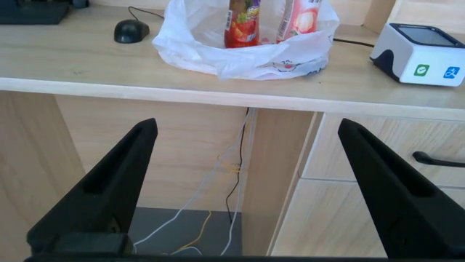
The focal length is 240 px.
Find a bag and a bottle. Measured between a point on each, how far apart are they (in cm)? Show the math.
Bag: pixel (187, 42), depth: about 27.7 cm
Bottle: pixel (241, 33), depth: about 40.7 cm
Offset in the image plane: about 9.8 cm
Depth offset = 40.7 - 27.7 = 13.0 cm
Distance = sqrt(offset in the image plane^2 + depth offset^2) = sqrt(9.8^2 + 13.0^2) = 16.3 cm
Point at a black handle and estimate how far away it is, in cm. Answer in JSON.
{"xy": [423, 159], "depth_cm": 36.5}
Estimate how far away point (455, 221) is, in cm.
7.1
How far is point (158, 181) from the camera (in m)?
1.10
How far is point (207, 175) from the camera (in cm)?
105.0
